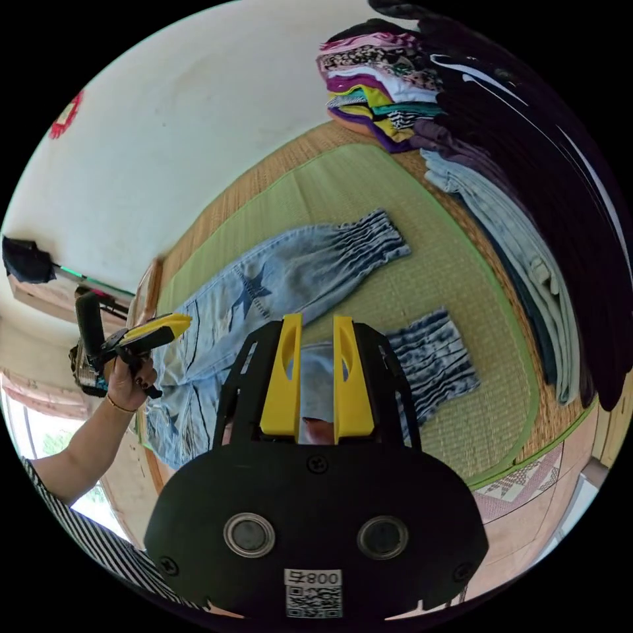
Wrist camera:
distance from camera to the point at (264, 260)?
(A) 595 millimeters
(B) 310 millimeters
(B) 310 millimeters
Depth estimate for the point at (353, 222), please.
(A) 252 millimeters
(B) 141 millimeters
(A) 252 millimeters
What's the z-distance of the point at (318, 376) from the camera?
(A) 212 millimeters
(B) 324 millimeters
(A) 212 millimeters
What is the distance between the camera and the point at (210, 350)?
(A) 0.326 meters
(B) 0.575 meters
(A) 0.326 meters
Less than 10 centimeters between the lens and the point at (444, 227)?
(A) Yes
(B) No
(B) No
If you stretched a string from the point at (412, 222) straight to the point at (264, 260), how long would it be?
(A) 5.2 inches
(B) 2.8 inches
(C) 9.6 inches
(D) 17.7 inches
(C) 9.6 inches
